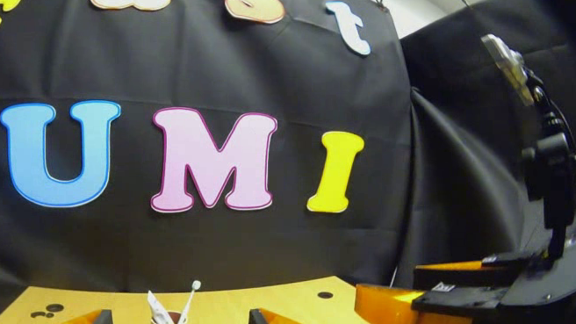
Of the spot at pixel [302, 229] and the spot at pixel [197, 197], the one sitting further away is the spot at pixel [302, 229].
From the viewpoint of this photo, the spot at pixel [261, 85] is 83 cm away.
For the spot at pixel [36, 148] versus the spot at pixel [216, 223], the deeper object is the spot at pixel [216, 223].
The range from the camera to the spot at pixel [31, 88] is 48 cm.
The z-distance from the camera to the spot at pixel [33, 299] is 45 cm.
